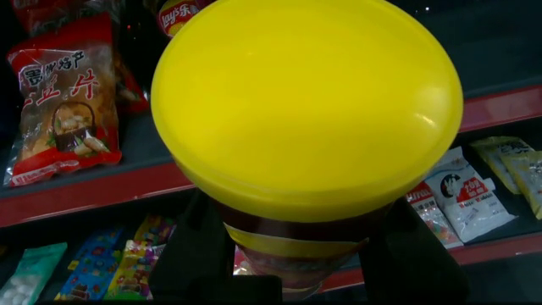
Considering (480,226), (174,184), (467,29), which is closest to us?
(174,184)

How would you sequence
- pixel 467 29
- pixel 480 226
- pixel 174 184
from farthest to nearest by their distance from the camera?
pixel 480 226 → pixel 467 29 → pixel 174 184

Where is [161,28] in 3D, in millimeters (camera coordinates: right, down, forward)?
(-183, -209, 451)

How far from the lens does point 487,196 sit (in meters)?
0.644

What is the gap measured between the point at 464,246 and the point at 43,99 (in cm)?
83.8

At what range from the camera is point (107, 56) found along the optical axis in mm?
429

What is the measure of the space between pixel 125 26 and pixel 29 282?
713mm

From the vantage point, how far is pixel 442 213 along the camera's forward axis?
642 mm

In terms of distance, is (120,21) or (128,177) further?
(120,21)

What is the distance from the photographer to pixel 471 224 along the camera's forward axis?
622 mm

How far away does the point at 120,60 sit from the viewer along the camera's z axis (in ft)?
1.578

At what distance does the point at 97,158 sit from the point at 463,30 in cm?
61.0

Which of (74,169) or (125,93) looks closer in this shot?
(74,169)

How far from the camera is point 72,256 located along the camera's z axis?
780 millimetres

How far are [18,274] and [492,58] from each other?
1.150 meters

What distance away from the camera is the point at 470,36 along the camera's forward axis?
451 mm

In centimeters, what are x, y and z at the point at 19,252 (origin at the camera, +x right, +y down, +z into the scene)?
(-76.5, 29.3, 81.9)

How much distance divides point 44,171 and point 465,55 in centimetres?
62.5

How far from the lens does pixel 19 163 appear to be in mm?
376

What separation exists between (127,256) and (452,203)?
2.735 ft

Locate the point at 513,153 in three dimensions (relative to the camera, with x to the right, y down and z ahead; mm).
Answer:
(637, -3, 719)

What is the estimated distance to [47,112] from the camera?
0.381 metres

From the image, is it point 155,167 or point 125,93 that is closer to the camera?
point 155,167
